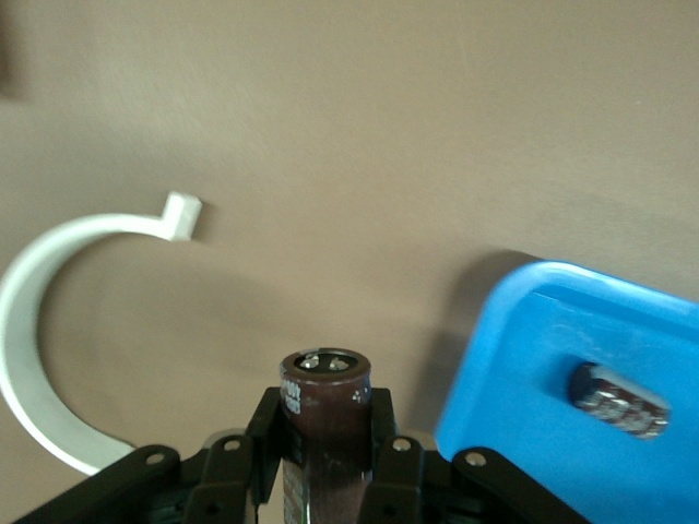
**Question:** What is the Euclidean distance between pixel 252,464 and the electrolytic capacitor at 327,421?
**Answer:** Straight line: 1.1 inches.

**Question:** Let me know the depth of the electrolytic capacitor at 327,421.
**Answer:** The depth is 5.1 inches.

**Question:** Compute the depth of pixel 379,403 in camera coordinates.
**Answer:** I'd say 5.8 inches.

